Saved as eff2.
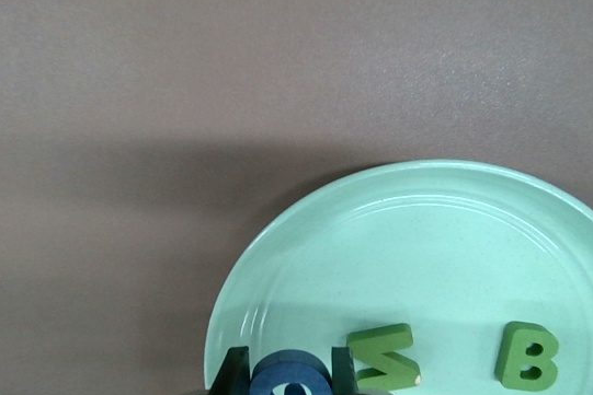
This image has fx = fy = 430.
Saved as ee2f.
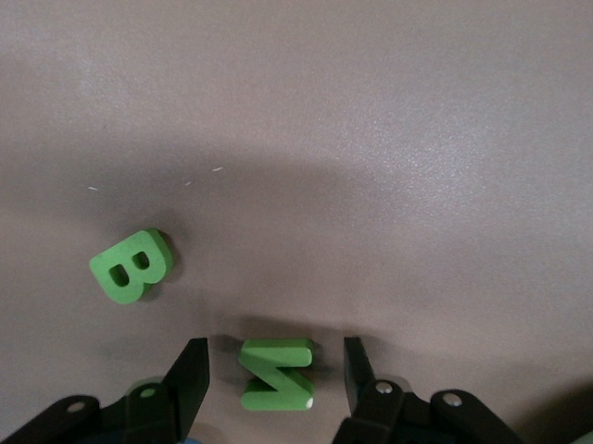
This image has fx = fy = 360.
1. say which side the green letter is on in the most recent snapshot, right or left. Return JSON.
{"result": "left"}
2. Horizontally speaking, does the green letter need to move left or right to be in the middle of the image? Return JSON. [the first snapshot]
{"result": "left"}
